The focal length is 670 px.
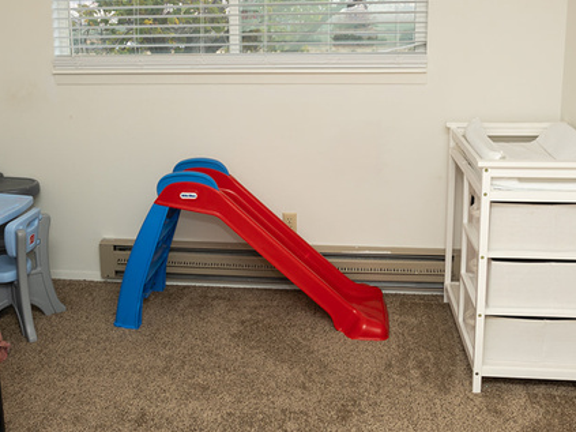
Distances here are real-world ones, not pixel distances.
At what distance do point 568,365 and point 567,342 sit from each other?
9cm

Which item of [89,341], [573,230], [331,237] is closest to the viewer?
[573,230]

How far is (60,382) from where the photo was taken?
2582mm

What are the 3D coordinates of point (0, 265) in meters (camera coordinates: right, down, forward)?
(-1.25, 0.21, 2.87)

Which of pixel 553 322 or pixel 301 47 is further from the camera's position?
pixel 301 47

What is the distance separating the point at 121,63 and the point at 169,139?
0.46 metres

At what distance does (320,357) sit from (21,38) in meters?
2.20

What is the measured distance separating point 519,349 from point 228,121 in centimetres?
170

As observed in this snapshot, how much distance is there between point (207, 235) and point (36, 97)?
1156 millimetres

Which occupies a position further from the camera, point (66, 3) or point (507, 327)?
point (66, 3)

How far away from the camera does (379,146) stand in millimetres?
3311

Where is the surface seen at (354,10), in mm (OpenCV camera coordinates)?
(317, -996, 3174)

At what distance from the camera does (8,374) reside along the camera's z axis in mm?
2635

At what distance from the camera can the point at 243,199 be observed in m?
3.06

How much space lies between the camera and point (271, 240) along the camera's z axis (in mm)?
2911

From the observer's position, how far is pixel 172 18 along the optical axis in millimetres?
3259

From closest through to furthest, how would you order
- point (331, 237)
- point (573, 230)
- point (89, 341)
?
point (573, 230), point (89, 341), point (331, 237)

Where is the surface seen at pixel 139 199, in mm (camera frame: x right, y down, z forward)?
(-786, -92, 3490)

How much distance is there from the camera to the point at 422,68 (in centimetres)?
319

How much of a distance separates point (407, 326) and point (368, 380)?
52 centimetres

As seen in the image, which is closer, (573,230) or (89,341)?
(573,230)

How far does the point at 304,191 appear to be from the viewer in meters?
3.41

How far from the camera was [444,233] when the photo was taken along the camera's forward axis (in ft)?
11.1
